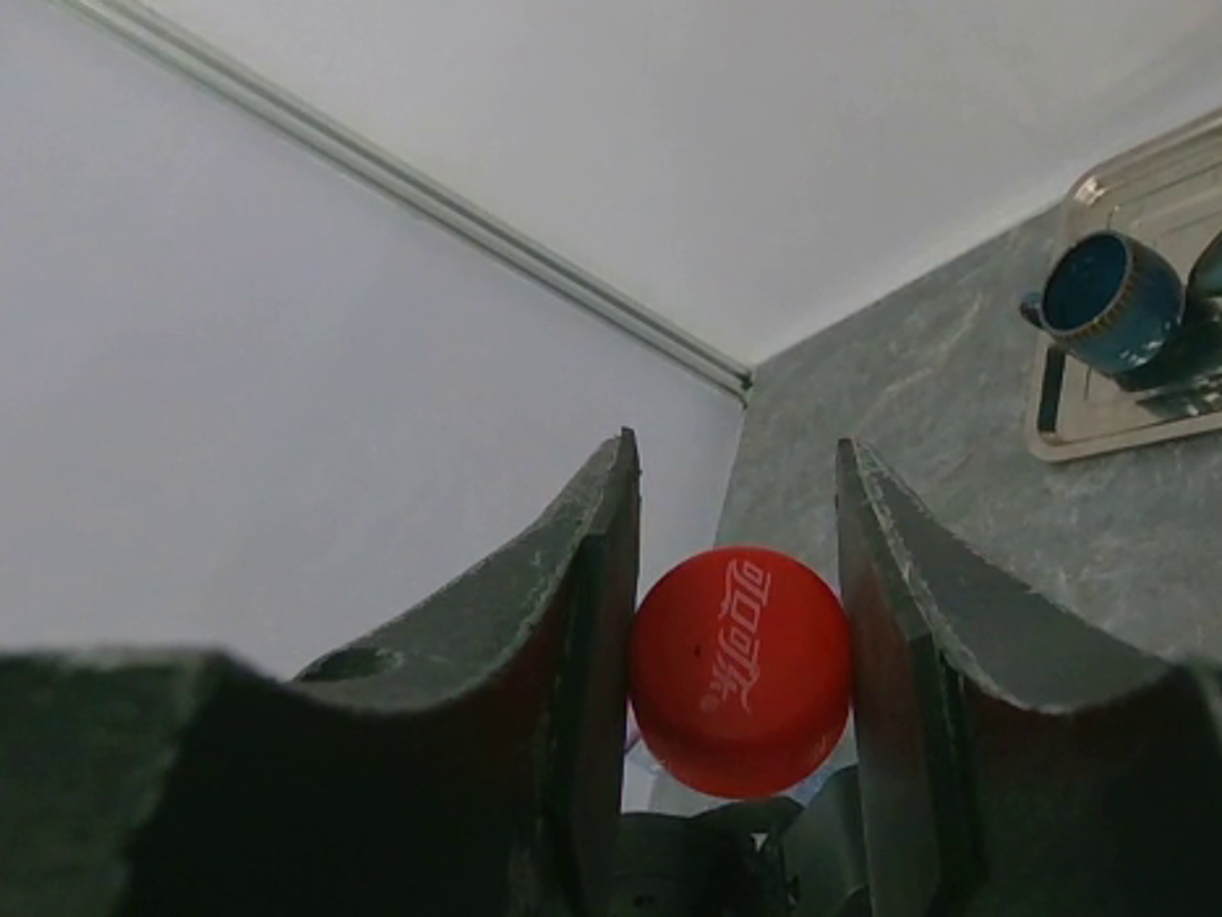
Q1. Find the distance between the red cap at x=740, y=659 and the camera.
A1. Estimated at 12.1 centimetres.

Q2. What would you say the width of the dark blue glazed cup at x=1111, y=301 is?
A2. Somewhere near 8.8 centimetres.

